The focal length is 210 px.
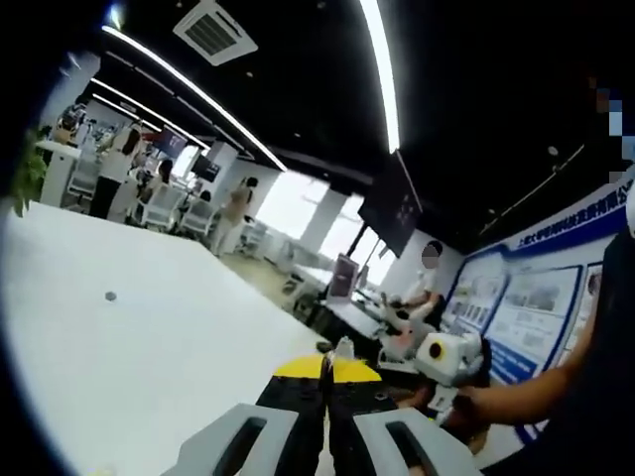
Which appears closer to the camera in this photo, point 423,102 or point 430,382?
point 430,382

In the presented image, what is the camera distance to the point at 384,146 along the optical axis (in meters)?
2.983

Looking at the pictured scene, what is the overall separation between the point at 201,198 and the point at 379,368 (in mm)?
3193

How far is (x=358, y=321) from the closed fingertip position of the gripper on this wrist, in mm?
868

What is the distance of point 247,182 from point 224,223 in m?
0.818

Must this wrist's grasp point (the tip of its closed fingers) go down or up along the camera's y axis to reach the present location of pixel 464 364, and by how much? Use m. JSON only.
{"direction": "down", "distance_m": 0.087}

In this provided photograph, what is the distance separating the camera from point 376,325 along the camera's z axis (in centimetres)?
105.7

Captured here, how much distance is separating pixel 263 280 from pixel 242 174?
12.971 ft

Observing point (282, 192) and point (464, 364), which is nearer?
point (464, 364)

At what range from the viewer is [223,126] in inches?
165.42

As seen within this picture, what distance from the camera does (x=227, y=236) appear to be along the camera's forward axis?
3.641 meters

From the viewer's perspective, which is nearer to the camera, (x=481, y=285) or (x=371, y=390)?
(x=371, y=390)

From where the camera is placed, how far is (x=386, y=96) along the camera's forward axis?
1.376m

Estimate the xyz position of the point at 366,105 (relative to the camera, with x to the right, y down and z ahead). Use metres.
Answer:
(0.502, -2.036, 2.206)

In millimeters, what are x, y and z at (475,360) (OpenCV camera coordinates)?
(201, 138, 211)

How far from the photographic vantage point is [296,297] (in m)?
2.312

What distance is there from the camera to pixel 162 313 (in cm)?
39.4

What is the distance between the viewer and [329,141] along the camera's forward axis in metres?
3.566

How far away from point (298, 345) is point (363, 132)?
10.595ft

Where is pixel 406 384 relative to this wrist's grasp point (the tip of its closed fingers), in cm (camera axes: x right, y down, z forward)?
(12.0, 13.8, 13.8)

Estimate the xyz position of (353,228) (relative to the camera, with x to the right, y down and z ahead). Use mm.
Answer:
(590, -725, 4898)

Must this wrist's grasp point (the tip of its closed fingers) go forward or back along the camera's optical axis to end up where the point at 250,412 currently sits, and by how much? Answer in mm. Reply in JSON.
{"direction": "back", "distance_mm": 71}

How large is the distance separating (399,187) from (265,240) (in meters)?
4.280

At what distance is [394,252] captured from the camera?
1.176 meters

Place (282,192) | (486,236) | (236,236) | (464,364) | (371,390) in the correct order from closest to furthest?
1. (371,390)
2. (464,364)
3. (486,236)
4. (236,236)
5. (282,192)

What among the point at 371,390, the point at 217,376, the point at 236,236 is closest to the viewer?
the point at 371,390

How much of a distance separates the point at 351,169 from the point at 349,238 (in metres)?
1.598
